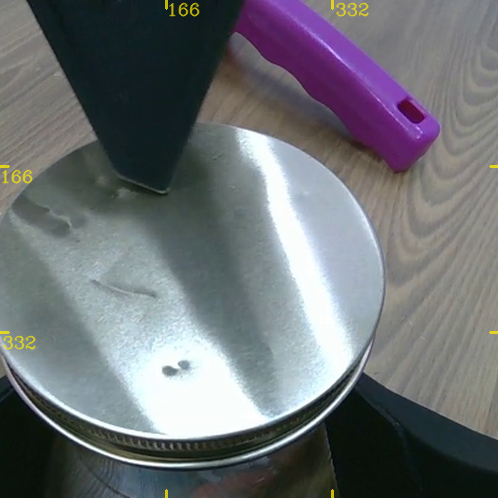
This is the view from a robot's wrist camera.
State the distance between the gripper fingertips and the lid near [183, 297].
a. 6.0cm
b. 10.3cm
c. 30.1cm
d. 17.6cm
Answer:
a
